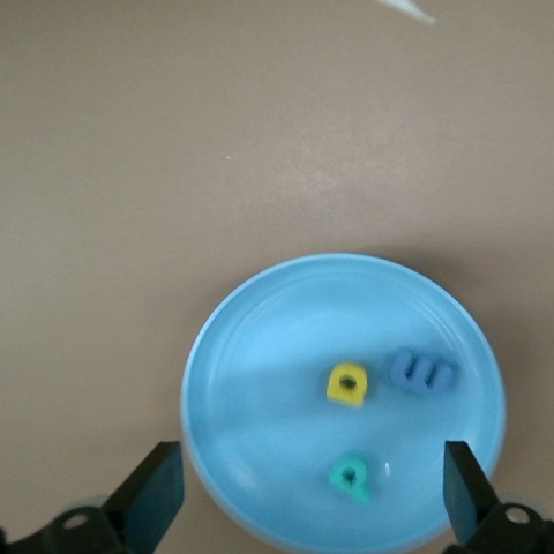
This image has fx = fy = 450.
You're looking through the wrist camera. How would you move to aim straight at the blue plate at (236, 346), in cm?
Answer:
The offset is 5.8 centimeters to the left and 1.1 centimeters up.
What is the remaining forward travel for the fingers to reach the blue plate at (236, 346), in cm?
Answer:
12.1 centimeters.
